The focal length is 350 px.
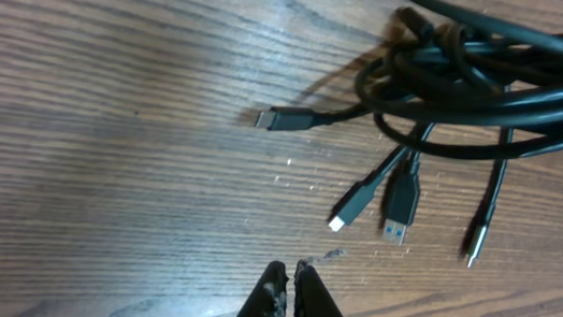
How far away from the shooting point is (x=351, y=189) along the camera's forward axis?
194mm

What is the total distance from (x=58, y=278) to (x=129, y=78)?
0.331ft

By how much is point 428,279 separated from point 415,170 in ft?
0.27

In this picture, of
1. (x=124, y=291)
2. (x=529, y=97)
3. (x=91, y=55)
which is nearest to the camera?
(x=529, y=97)

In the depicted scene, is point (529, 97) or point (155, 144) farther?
point (155, 144)

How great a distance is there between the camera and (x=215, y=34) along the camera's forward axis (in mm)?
161

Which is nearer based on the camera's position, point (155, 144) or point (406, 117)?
point (406, 117)

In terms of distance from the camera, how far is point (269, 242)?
0.626 ft

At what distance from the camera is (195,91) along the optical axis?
0.16 m

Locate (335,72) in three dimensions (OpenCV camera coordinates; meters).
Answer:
(0.028, -0.044, 0.178)

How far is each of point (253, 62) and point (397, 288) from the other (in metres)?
0.16

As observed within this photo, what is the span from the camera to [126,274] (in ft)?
0.58

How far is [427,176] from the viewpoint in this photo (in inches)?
8.11

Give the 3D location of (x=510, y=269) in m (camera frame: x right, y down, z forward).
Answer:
(0.164, 0.079, 0.241)

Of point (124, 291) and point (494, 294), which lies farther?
point (494, 294)

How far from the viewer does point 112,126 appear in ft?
0.52

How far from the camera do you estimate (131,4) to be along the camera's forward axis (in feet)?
0.49

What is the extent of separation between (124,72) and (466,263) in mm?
235

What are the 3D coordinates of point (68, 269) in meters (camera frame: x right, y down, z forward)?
(-0.101, 0.053, 0.169)

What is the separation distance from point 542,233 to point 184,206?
0.805 feet

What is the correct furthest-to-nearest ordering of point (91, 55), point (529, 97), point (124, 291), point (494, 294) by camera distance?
point (494, 294), point (124, 291), point (91, 55), point (529, 97)

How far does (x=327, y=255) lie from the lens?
0.660 feet

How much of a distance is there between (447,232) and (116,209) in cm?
19.3
